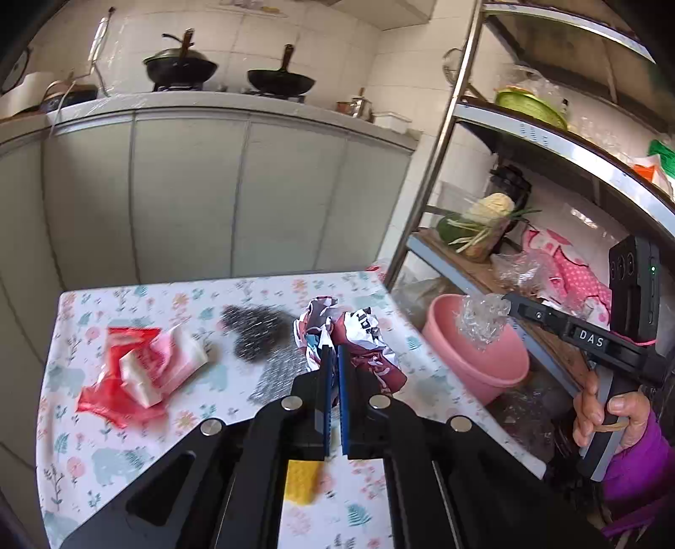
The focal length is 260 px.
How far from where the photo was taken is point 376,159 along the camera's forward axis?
1038mm

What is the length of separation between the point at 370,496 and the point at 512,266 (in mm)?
539

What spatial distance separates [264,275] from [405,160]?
33.49 inches

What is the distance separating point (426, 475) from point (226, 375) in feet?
0.780

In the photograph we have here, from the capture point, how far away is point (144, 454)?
0.463 feet

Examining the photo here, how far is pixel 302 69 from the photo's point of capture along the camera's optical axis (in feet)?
3.496

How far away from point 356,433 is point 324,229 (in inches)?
43.88

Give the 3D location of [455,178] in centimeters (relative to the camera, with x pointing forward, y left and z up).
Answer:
(94.7, -50.7, 45.9)

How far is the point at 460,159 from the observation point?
904 mm

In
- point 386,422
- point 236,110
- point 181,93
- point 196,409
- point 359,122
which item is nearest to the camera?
point 386,422

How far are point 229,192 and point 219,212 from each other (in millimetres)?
82

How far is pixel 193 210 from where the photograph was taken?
79.1 cm

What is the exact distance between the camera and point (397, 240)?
1.291m

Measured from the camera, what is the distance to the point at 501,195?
54.6 cm

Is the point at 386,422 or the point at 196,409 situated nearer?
the point at 386,422

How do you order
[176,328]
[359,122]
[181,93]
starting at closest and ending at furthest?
[176,328], [181,93], [359,122]

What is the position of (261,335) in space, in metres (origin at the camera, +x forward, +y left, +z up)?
(0.258, 0.075, -0.049)

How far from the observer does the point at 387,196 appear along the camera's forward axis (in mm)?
1196

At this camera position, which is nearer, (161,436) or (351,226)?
(161,436)

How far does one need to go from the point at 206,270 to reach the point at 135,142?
0.581 metres

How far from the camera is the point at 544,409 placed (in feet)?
1.865

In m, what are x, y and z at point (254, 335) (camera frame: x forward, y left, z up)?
(0.254, 0.082, -0.049)

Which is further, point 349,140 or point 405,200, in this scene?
point 405,200
